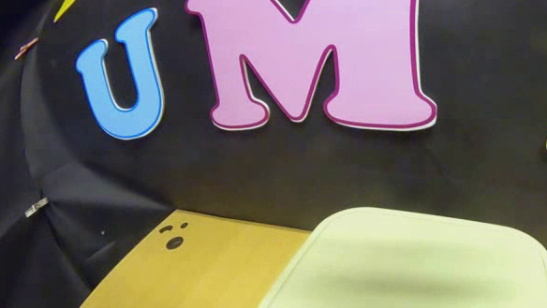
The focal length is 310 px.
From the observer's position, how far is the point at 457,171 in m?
0.138

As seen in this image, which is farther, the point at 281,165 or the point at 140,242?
the point at 140,242

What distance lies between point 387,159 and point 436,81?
5.8 centimetres

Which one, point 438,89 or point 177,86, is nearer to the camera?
point 438,89

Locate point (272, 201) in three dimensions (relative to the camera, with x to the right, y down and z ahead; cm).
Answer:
(-0.1, 4.1, 23.2)

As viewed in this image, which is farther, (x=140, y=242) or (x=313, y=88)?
(x=140, y=242)

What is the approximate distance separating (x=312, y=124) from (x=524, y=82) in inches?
4.40

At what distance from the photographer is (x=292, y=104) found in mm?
165

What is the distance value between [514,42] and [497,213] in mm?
117

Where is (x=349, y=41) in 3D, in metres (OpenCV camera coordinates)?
(0.030, -0.061, 0.131)

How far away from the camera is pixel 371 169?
16.8 cm

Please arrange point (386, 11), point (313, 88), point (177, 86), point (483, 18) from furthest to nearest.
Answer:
point (177, 86)
point (313, 88)
point (386, 11)
point (483, 18)

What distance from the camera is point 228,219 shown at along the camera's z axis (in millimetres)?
294

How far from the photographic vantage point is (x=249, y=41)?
155mm

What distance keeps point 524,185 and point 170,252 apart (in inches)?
11.99

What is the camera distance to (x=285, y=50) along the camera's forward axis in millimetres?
149

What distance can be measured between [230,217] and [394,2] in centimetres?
23.9

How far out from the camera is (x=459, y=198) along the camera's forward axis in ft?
0.481

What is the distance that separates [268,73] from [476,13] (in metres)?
0.106

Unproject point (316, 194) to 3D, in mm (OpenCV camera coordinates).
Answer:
(29, 31, 203)

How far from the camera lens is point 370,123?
14.8 centimetres

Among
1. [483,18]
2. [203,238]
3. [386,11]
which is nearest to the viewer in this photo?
[483,18]

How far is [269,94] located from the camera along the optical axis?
169mm
